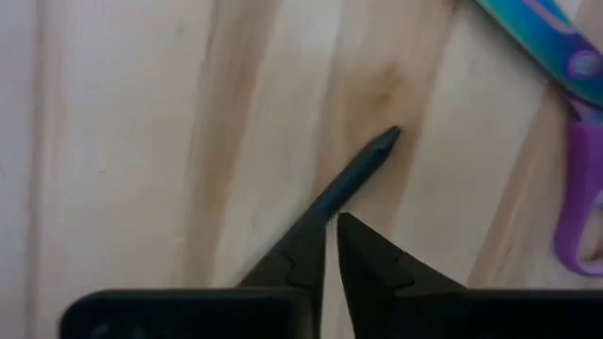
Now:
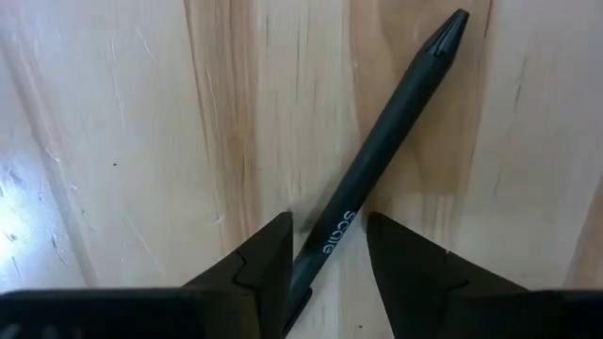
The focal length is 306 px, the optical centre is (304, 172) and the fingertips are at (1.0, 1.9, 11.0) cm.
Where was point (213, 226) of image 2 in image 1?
[174, 242]
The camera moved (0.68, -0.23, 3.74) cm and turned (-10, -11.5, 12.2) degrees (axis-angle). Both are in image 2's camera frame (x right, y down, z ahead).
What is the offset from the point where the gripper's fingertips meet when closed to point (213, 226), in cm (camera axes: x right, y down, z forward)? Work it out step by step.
Match in image 1: (174, 242)
Lens distortion: small
Without the rotation = (174, 242) rotated by (10, 11.5, -12.2) degrees = (254, 203)
Disparity in x = 254 - 213 = 41 px
Pixels from centre = 254 - 304 = -50 px
Depth = (focal length × move right - pixels from centre × move ahead) / disparity = (306 × 0.68 - (-50) × 3.74) / 41 = (208.08 - (-187)) / 41 = 395.08 / 41 = 9.6 cm
Right of the camera = (x - centre x) × depth / focal length = (213 - 304) × 9.6 / 306 = -2.9 cm
Down from the camera = (y - centre y) × depth / focal length = (226 - 172) × 9.6 / 306 = 1.7 cm
From the fingertips = (right, down, depth) - fingertips = (-2.9, 1.7, 9.6) - (1.0, 1.9, 11.0) = (-3.9, -0.2, -1.4) cm
Between the fingers? maybe
